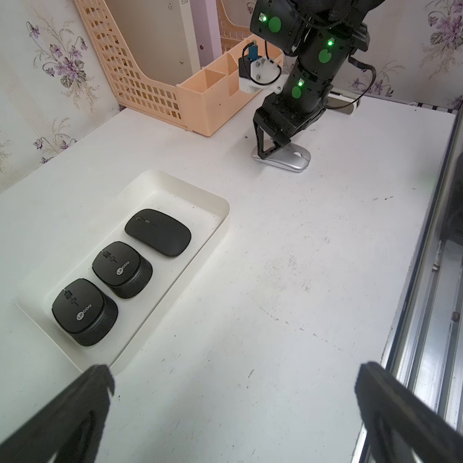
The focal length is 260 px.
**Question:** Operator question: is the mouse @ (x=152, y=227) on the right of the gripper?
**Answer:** no

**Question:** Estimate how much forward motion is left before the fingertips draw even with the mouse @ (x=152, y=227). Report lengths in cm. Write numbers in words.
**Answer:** thirty centimetres

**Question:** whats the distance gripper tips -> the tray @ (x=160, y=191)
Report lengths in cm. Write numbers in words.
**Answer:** forty-two centimetres

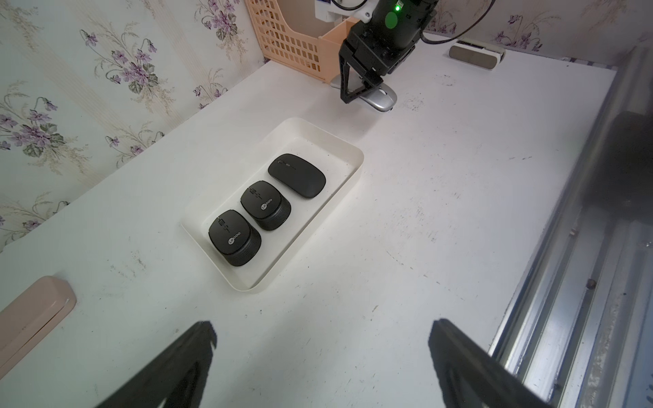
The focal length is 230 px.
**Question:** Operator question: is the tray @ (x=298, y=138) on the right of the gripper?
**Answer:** no

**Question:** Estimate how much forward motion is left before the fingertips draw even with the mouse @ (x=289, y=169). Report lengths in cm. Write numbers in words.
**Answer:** thirty-two centimetres

